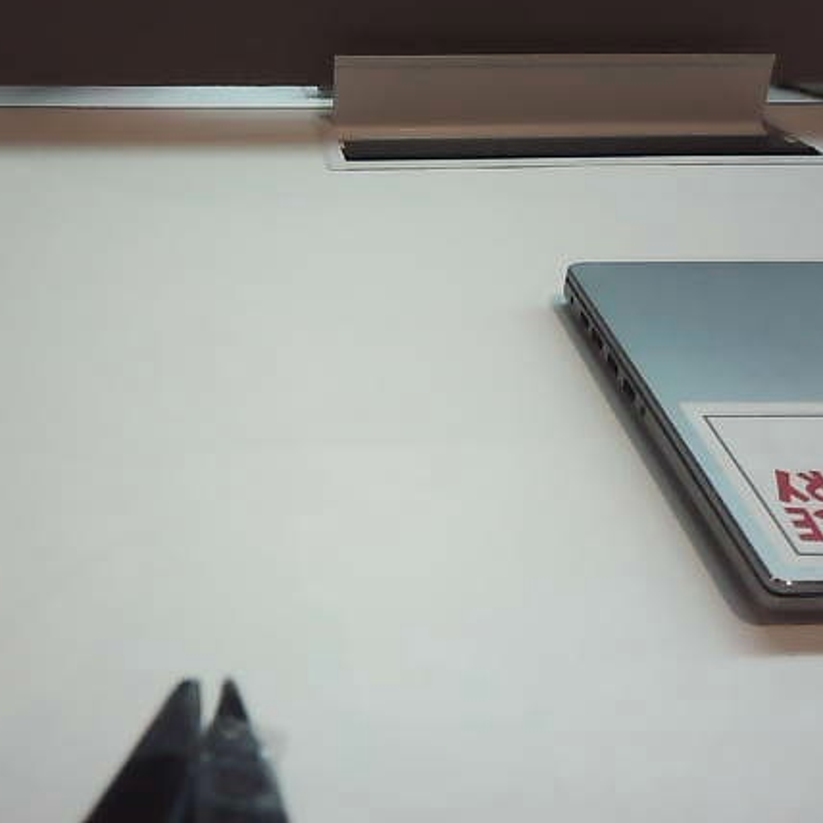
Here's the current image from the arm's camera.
claw tip to the laptop at (739, 343) distance: 37.0 centimetres.
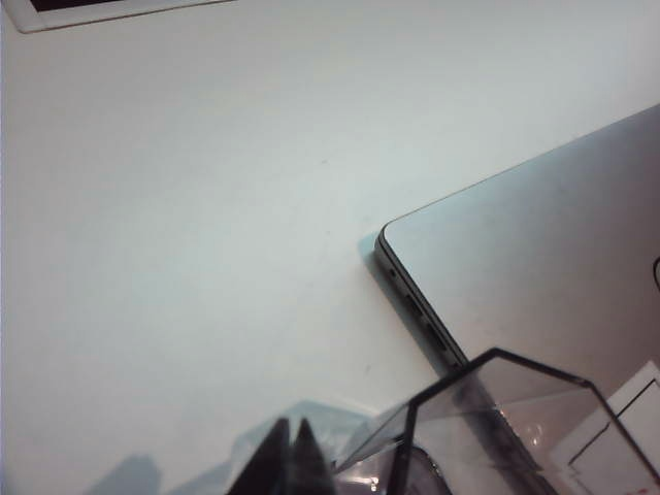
claw tip to the cup at (495, 433) distance: 15.7 centimetres.
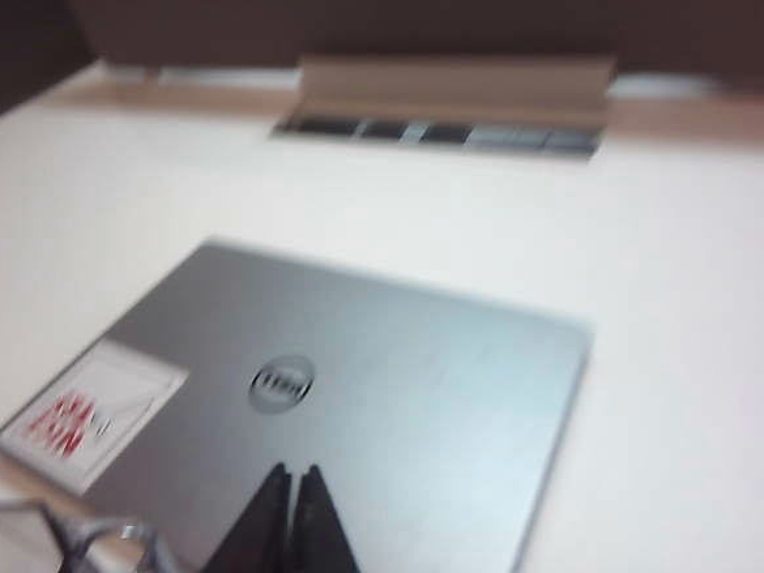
claw tip to the laptop lid at (425, 390) distance: 25.9 centimetres.
